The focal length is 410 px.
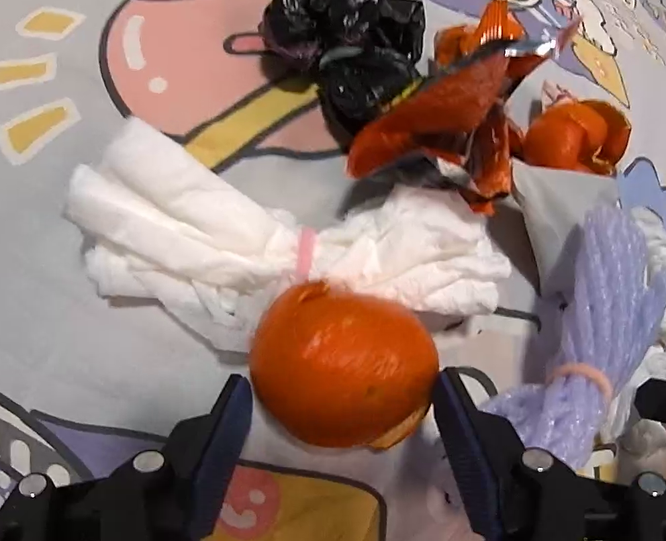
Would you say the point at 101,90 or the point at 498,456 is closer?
the point at 498,456

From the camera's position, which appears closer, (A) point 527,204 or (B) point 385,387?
(B) point 385,387

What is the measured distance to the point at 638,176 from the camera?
0.794 ft

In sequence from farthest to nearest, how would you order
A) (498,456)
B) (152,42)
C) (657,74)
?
1. (657,74)
2. (152,42)
3. (498,456)

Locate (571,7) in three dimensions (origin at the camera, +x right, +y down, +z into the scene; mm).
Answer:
(242, -272, 306)

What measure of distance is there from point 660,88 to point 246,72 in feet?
1.453

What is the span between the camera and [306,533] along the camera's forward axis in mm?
114

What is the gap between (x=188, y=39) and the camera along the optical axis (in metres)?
0.164

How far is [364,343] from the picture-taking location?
104 millimetres

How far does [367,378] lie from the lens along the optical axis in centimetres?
10.2

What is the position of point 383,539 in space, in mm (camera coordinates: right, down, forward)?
(17, 92, 118)

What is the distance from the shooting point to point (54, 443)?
100 millimetres

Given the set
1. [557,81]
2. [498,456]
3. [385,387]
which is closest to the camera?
[498,456]

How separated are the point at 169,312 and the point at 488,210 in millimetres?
113

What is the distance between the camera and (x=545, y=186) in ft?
0.492

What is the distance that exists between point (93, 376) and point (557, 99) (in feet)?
0.838

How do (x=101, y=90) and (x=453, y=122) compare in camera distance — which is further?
(x=101, y=90)

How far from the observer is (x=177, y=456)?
76 mm

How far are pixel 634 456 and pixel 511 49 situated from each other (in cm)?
20.8

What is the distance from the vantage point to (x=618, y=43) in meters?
0.314

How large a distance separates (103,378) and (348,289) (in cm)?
8.3

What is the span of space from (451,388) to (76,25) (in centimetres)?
22.7

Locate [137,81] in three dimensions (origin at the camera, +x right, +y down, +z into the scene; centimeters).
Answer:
(-8.4, -8.1, 15.0)
